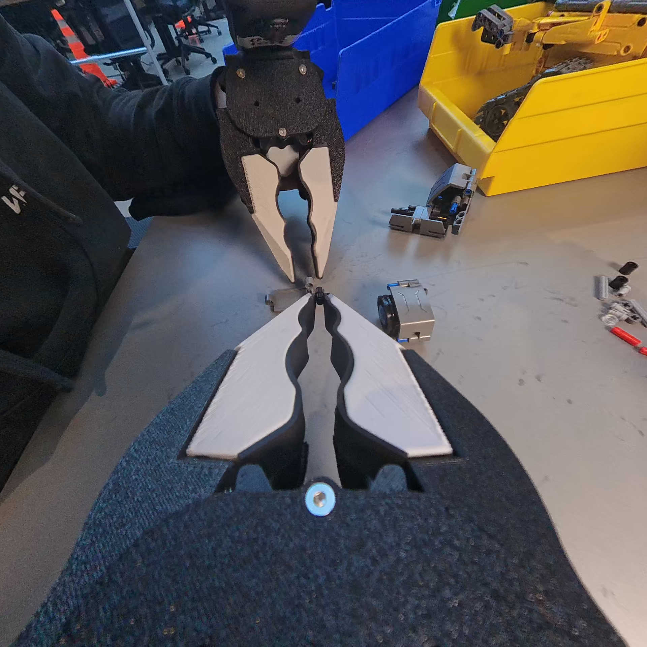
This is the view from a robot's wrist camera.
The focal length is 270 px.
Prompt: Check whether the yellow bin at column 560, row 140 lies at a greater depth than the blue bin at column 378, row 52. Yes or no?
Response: no

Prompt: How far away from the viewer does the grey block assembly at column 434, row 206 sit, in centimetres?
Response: 27.5 centimetres or so.

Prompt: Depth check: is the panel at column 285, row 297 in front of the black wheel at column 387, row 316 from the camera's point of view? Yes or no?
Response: no

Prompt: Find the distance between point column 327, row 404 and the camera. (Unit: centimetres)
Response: I'd estimate 19.2 centimetres.

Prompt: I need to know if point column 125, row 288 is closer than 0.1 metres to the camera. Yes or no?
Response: no

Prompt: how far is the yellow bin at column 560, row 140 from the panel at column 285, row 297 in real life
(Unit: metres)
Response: roughly 0.288 metres

